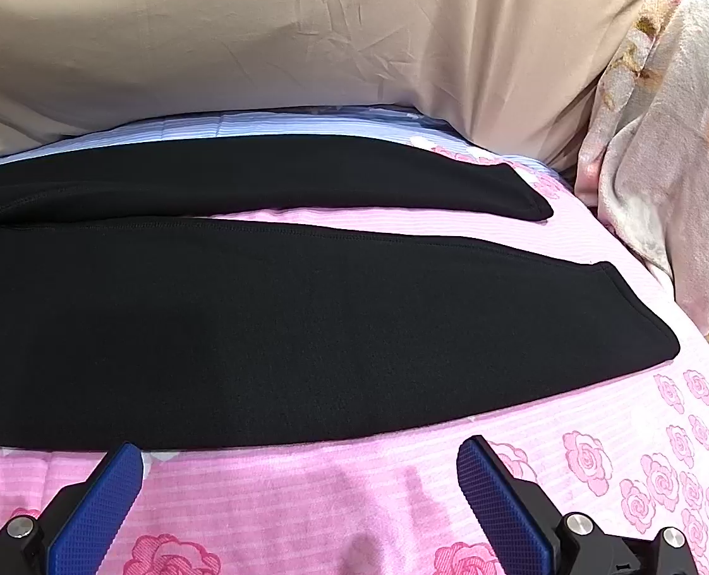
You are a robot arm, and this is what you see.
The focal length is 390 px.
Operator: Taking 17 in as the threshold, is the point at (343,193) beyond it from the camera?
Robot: nope
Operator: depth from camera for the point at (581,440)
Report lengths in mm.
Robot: It's about 189 mm away.
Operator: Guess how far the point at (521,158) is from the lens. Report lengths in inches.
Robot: It's about 19.9 in away.
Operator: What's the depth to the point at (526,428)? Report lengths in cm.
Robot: Somewhere near 18.8 cm.
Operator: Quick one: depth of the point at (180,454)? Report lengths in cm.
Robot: Roughly 13.9 cm from the viewpoint.
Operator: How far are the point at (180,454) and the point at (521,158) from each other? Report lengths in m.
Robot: Somewhere around 0.547 m.
